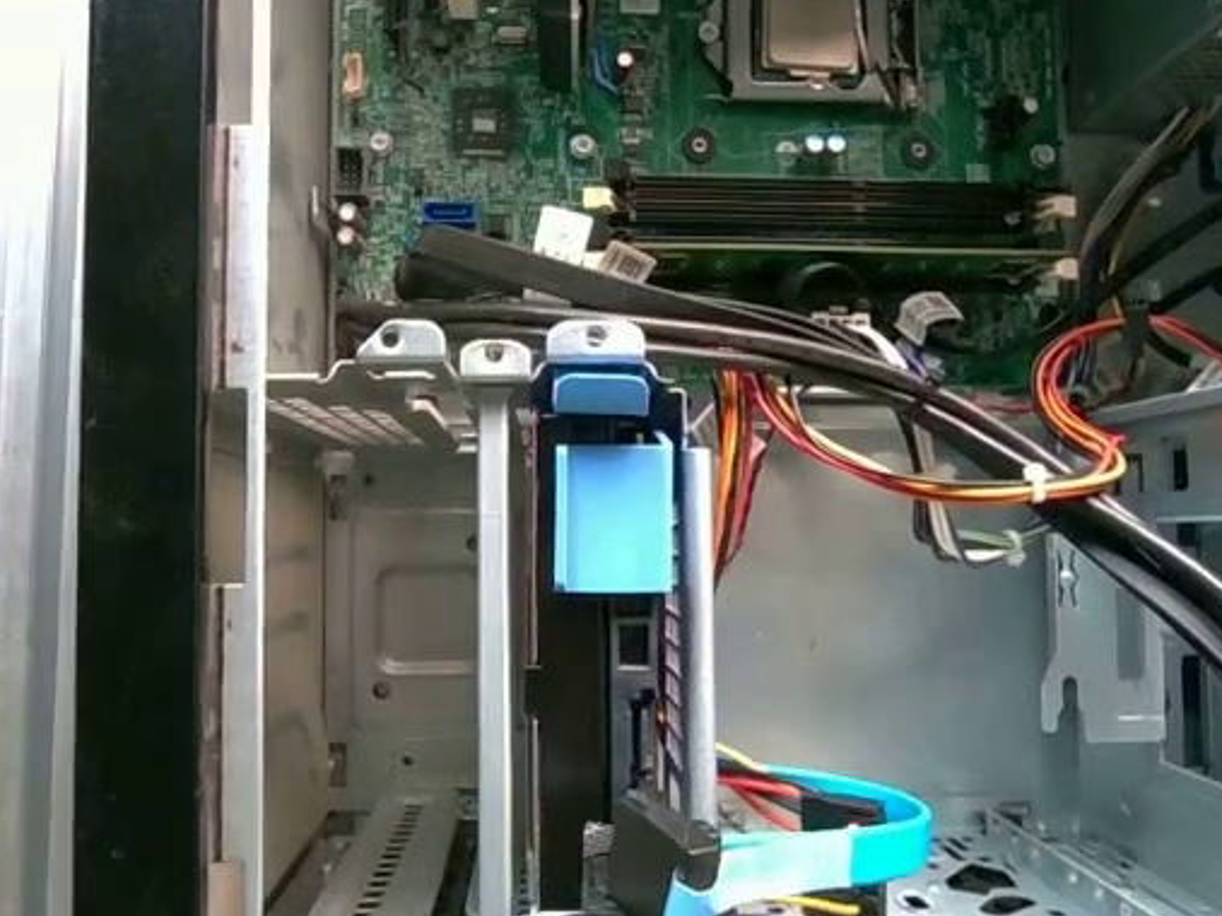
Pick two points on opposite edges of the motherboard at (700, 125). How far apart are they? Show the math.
Real span ≈ 24.4 cm
Opposite edges: (336, 125), (1059, 125)
Apparent span = 1059 - 336 = 723 px
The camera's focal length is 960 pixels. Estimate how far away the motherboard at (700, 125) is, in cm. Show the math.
Distance = focal length · real span / apparent span = 960 · 24.4 / 723 = 32.4 cm
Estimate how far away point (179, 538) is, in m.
0.146
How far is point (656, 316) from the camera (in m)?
0.243
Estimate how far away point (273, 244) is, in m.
0.249
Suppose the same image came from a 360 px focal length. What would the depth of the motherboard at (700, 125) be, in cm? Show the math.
Distance = focal length · real span / apparent span = 360 · 24.4 / 723 = 12.1 cm
